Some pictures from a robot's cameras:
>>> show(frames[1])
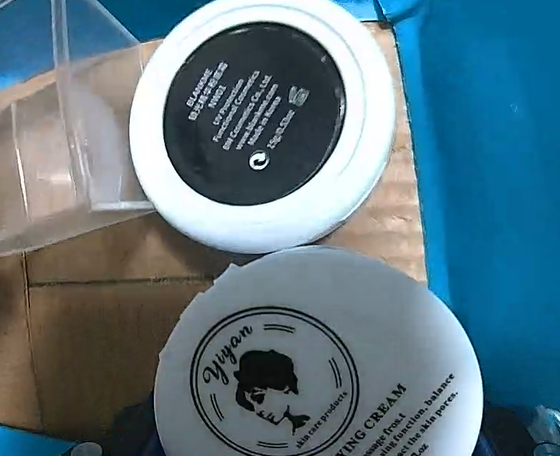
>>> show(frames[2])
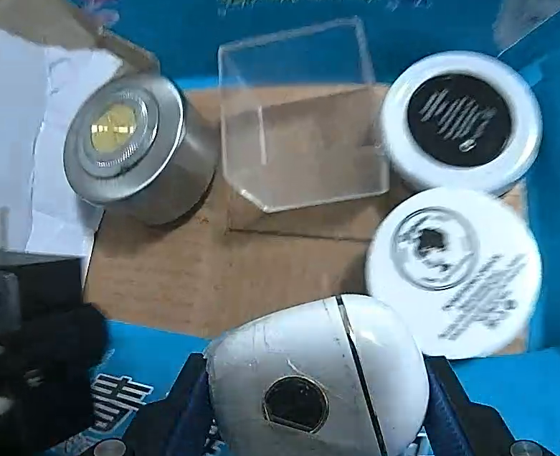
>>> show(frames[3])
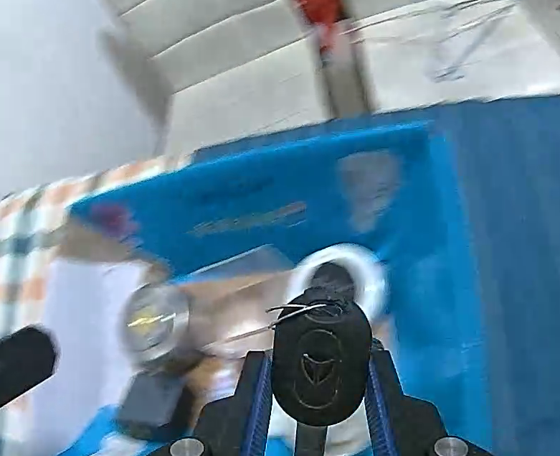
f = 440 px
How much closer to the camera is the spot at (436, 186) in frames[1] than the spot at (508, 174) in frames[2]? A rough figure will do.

40 millimeters

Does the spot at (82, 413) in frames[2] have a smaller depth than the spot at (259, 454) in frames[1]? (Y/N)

N

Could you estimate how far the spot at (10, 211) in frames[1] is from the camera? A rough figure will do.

149 millimeters

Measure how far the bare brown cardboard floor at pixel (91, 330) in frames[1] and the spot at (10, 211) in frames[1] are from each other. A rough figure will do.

57 millimeters

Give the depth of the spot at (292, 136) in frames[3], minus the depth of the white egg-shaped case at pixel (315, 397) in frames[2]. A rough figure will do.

349 millimeters

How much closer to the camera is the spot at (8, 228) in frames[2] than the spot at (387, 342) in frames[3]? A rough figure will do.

99 millimeters

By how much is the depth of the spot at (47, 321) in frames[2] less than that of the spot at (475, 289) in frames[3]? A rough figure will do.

104 millimeters

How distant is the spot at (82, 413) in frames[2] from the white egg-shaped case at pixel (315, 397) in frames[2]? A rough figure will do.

65 millimeters

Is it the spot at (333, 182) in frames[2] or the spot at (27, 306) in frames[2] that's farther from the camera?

the spot at (333, 182) in frames[2]

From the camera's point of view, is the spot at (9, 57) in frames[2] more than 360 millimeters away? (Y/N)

N

